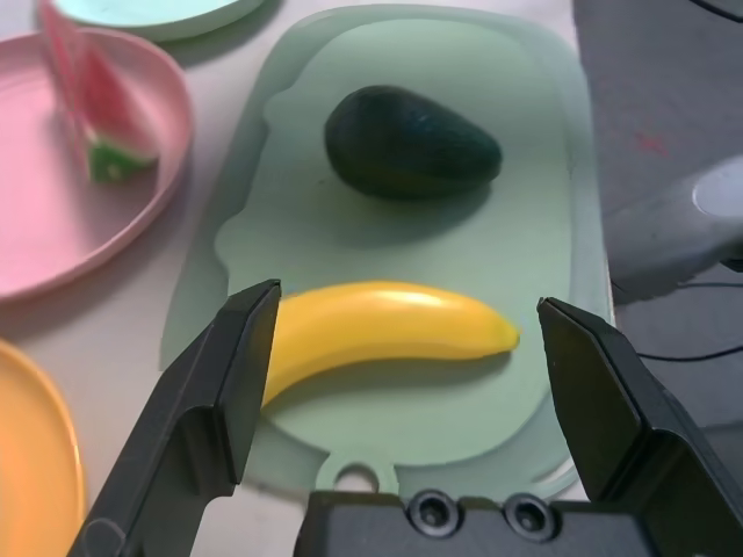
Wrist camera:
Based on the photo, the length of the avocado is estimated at nine centimetres.
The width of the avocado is five centimetres.
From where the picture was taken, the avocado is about twenty-two centimetres away.
